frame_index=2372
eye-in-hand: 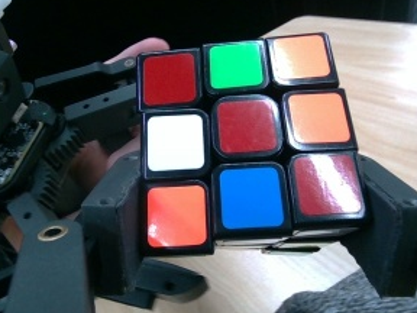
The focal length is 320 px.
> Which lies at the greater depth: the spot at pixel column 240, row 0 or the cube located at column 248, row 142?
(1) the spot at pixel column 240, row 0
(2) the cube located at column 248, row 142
(1)
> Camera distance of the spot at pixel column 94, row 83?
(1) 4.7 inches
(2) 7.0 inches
(2)
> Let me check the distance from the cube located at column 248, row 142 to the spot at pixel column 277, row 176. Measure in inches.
0.5 inches
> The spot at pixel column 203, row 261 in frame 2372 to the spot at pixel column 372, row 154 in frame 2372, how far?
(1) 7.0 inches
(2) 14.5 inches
(1)
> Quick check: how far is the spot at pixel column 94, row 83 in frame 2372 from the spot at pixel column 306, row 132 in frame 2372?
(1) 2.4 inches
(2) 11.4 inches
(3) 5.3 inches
(3)
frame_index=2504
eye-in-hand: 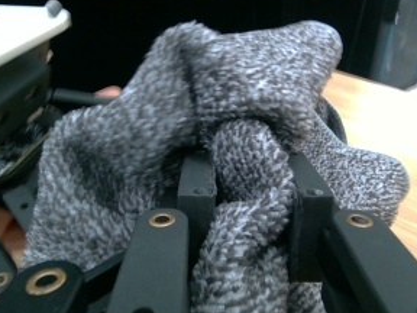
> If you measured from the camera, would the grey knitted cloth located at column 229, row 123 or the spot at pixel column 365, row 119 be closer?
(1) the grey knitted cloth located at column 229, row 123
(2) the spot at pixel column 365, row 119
(1)
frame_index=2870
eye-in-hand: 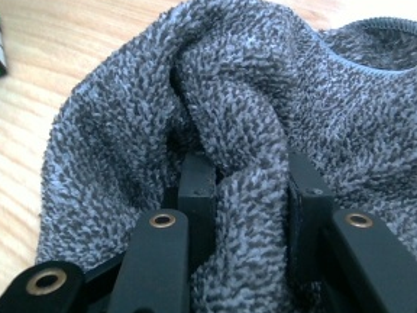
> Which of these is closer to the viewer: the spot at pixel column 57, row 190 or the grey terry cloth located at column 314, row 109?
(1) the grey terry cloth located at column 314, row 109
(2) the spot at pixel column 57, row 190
(2)
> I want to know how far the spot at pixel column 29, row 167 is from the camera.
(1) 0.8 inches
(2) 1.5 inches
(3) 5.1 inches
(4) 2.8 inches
(3)
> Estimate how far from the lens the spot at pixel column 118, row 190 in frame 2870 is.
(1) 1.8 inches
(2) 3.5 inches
(2)
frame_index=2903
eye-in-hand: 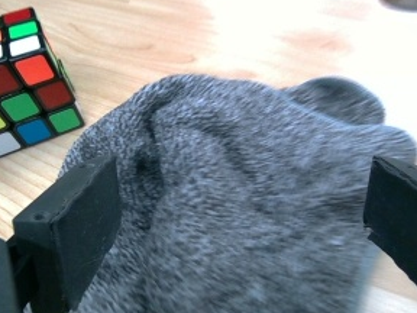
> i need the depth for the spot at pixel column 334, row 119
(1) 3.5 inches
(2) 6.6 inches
(2)
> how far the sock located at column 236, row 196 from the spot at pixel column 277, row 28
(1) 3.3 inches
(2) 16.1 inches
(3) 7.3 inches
(3)
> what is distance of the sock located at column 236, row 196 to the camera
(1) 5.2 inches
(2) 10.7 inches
(1)
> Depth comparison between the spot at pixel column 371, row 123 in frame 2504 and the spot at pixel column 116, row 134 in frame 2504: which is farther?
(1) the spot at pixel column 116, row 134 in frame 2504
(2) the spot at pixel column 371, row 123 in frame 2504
(2)
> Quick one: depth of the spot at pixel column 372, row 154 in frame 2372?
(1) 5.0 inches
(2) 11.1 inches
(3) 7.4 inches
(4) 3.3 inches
(2)
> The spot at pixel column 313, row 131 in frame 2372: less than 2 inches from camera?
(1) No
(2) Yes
(1)
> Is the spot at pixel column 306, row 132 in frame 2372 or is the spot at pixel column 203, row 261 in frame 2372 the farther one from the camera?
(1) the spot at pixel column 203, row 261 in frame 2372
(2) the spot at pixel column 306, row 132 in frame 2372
(1)
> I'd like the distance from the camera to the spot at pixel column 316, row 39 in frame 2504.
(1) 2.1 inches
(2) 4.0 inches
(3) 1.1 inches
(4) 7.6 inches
(2)
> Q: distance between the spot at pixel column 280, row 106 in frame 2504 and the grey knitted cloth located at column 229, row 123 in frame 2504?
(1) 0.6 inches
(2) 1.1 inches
(1)
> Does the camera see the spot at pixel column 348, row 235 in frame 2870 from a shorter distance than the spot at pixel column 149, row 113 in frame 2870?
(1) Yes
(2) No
(1)
